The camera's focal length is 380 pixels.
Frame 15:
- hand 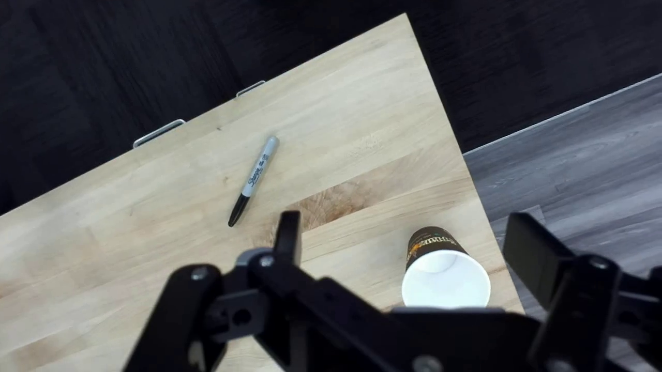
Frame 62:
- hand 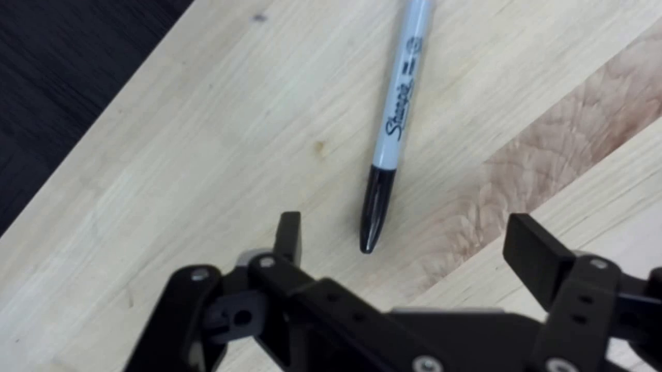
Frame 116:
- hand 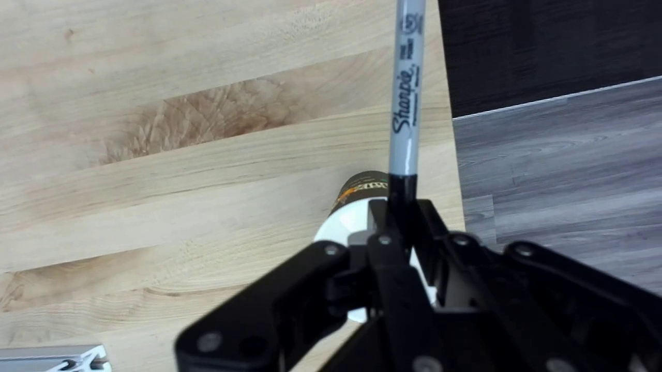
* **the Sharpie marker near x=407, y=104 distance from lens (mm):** 154
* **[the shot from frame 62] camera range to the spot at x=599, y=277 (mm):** 108
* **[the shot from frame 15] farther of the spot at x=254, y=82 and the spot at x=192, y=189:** spot at x=254, y=82
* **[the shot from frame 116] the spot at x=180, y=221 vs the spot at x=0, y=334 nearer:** spot at x=180, y=221
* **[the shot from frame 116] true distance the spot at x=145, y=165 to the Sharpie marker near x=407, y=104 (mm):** 267
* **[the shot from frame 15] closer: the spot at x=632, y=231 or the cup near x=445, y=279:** cup near x=445, y=279
